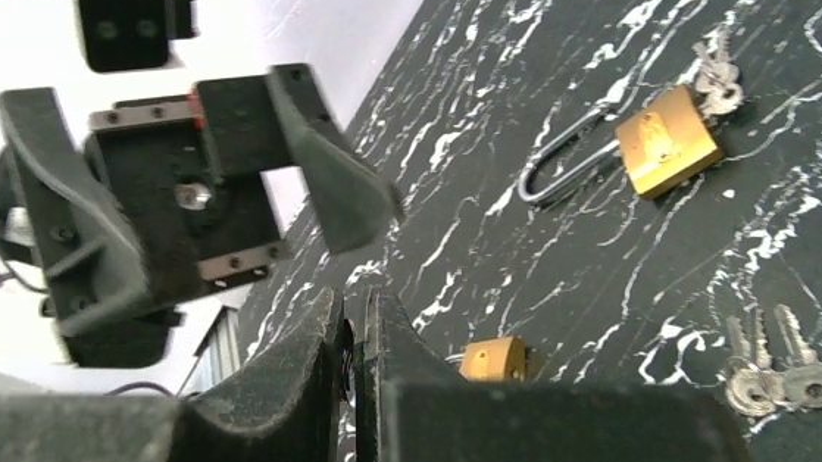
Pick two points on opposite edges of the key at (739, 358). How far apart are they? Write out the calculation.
Real size ≈ 4.4 cm
Opposite edges: (729, 317), (754, 417)
Apparent size = √((754 - 729)² + (417 - 317)²) = 103 px
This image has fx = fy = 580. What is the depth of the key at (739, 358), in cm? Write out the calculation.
Depth = focal length · real size / apparent size = 580 · 4.4 / 103 = 24.8 cm
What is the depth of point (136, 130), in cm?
26.7
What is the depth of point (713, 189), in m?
0.291
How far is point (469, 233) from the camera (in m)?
0.446
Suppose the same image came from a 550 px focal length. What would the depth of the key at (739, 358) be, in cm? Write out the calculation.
Depth = focal length · real size / apparent size = 550 · 4.4 / 103 = 23.5 cm
